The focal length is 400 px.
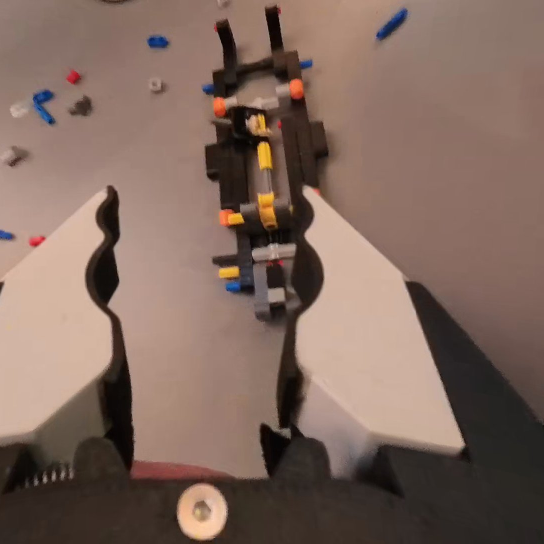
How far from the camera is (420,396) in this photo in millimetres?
74

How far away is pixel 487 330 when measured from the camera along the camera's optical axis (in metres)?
0.215

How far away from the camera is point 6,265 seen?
24.0cm

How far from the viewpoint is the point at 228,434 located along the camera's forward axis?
0.688ft

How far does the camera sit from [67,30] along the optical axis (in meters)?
0.286

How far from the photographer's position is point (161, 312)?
22.6cm

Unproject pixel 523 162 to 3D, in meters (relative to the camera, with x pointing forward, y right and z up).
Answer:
(0.233, 0.128, 0.060)

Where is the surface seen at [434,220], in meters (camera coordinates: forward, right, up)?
(0.229, 0.082, 0.029)

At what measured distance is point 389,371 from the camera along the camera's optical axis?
0.077 m

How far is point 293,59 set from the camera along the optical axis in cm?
24.7

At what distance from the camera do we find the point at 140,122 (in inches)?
10.18
